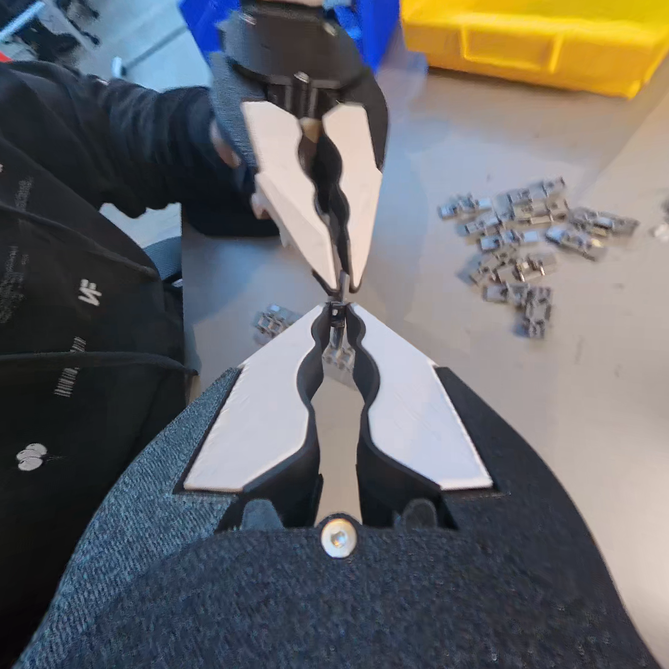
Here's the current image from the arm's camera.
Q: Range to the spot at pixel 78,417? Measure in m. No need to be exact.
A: 0.22 m.
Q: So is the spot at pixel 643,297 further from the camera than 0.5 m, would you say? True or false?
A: False.
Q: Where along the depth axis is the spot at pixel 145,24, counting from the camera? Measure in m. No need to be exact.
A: 2.47 m.
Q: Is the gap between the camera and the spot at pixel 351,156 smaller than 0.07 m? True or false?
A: False.
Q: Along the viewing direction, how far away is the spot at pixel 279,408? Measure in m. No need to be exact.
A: 0.08 m.
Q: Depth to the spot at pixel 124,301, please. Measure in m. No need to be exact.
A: 0.28 m.
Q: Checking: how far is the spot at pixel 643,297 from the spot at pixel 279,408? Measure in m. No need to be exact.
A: 0.24 m.
